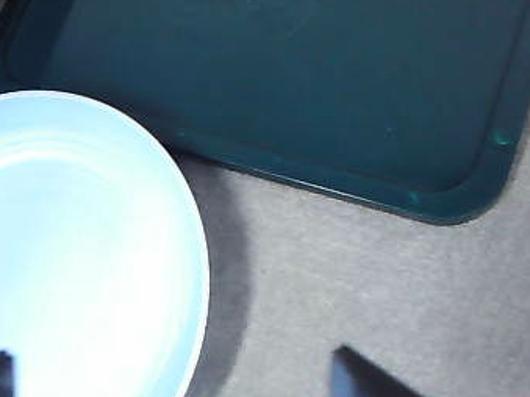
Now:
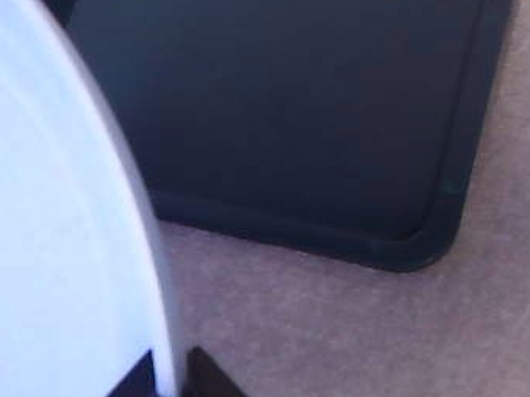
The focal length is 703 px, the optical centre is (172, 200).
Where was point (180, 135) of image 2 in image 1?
[214, 70]
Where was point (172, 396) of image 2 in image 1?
moved
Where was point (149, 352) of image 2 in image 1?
moved
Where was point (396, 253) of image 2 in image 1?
[437, 206]
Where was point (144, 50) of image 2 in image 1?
out of view
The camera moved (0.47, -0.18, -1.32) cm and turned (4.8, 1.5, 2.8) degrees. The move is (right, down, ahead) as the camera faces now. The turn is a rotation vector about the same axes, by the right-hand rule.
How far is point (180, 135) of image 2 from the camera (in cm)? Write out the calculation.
Match in image 1: (214, 70)
Lens distortion: small
Corrected for the turn = (214, 70) rotated by (-4.8, -1.5, -2.8) degrees = (190, 129)
Parallax in x = 190 - 180 = 10 px
Pixels from centre = 190 - 172 = 18 px
Depth = (focal length × move right - pixels from centre × move ahead) / parallax = (703 × 0.47 - 18 × (-1.32)) / 10 = (330.41 - (-23.76)) / 10 = 354.17 / 10 = 35.4 cm
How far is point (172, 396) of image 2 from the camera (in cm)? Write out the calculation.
Match in image 1: it moved, so can't triangulate
Estimated depth ≈ 10.2 cm
